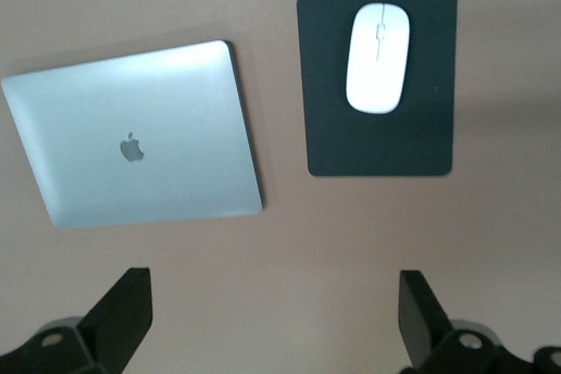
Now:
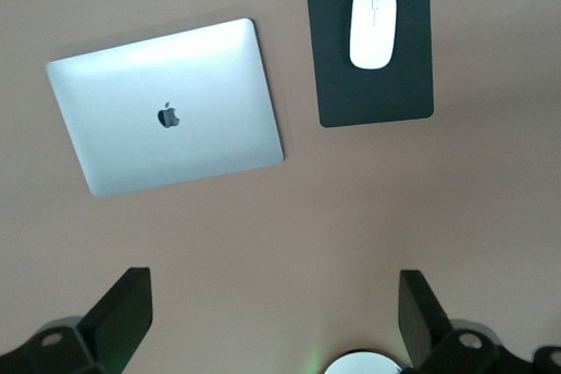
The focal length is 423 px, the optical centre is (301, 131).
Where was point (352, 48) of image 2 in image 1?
[350, 85]
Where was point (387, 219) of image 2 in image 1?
[386, 289]
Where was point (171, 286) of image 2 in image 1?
hidden
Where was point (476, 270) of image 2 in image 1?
hidden
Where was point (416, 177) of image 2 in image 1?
[425, 245]
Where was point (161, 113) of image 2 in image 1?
[124, 145]
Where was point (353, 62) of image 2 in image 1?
[351, 102]
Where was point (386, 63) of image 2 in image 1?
[393, 106]
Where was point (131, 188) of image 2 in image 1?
[92, 223]
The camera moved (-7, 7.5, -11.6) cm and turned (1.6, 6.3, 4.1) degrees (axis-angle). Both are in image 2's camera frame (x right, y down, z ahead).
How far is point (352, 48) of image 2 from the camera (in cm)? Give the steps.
Same point in image 1: (350, 85)
Lens distortion: small
Without the rotation = (350, 85) rotated by (-1.6, -6.3, -4.1) degrees = (300, 95)
Parallax in x = 300 - 352 = -52 px
Pixels from centre = 300 - 301 = -1 px
Depth = (focal length * move right - pixels from centre * move ahead) / parallax = (423 * (-7) - (-1) * (-11.6)) / (-52) = (-2961 - 11.6) / (-52) = -2972.6 / (-52) = 57.2 cm
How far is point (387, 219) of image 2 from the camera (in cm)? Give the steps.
Same point in image 1: (386, 289)
Lens distortion: small
Without the rotation = (386, 289) rotated by (-1.6, -6.3, -4.1) degrees = (350, 295)
Parallax in y = 295 - 219 = 76 px
Pixels from centre = 295 - 131 = 164 px
Depth = (focal length * move down - pixels from centre * move ahead) / parallax = (423 * 7.5 - 164 * (-11.6)) / 76 = (3172.5 - (-1902.4)) / 76 = 5074.9 / 76 = 66.8 cm
